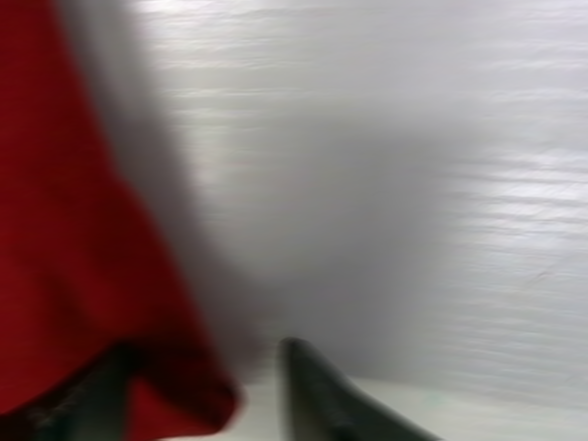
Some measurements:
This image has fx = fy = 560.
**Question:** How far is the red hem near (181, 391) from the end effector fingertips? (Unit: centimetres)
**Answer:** 1.5 centimetres.

